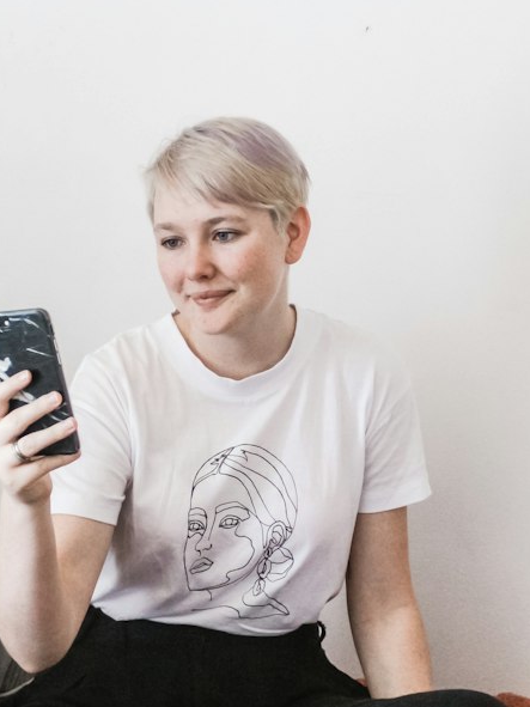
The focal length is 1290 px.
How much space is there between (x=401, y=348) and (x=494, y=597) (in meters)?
0.38

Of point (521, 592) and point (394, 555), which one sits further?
point (521, 592)

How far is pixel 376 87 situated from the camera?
6.21 feet

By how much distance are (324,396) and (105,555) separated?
32 centimetres

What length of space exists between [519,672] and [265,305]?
0.74 m

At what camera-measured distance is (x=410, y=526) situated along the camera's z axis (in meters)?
1.91

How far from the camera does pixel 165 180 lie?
1.45 metres

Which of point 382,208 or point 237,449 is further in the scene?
point 382,208

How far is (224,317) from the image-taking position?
1.43m

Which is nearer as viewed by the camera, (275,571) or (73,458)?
(73,458)

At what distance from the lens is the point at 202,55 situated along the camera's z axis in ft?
6.60

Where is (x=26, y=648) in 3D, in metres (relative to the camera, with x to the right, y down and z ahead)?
(-0.24, 0.30, 1.30)

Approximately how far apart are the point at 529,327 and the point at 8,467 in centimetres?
91

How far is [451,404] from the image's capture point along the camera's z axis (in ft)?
6.19

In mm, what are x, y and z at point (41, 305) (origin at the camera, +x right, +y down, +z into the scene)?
(-388, -83, 2215)

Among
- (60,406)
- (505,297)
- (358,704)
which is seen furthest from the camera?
(505,297)

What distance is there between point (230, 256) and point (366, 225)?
1.77ft

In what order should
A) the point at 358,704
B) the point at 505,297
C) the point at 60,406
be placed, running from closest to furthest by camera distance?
1. the point at 60,406
2. the point at 358,704
3. the point at 505,297

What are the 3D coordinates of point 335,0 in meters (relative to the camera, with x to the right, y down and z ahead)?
(0.10, -0.53, 1.91)

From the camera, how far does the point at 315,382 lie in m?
1.53

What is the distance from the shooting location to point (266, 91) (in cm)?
197

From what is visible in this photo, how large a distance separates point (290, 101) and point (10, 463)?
3.17 ft

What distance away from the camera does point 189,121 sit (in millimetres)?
2039
